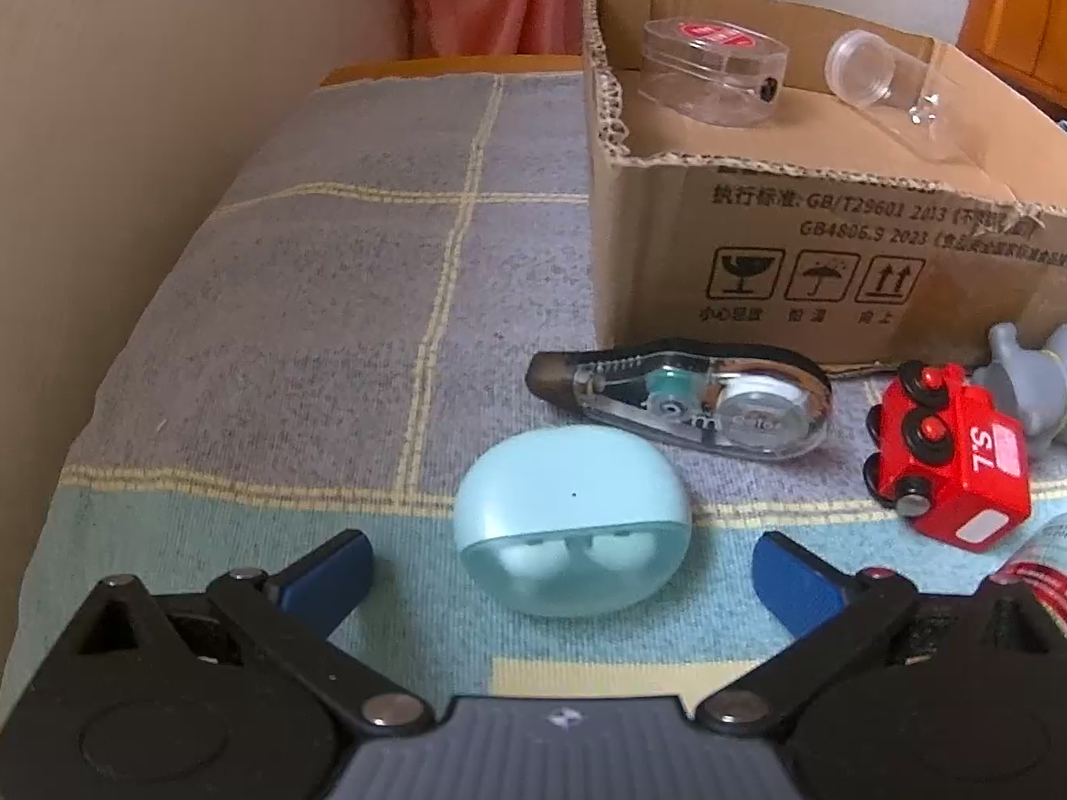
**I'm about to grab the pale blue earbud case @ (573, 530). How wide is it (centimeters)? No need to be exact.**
6 cm, roughly.

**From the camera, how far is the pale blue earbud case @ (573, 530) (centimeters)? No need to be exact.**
It's about 13 cm away.

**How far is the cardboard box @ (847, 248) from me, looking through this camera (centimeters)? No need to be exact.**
It's 14 cm away.

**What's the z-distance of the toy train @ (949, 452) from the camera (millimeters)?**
Roughly 137 mm.

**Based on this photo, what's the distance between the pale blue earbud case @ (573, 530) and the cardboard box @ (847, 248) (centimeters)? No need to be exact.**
Straight line: 10 cm.

